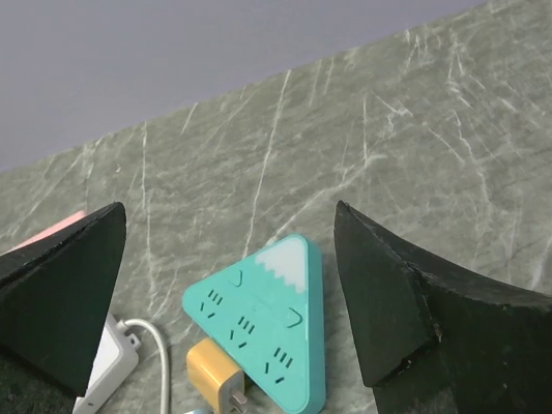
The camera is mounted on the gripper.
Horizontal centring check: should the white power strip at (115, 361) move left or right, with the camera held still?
right
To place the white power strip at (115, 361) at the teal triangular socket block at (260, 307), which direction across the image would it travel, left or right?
right
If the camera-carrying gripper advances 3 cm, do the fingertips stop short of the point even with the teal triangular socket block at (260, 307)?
yes
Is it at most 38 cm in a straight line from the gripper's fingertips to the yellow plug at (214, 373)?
yes
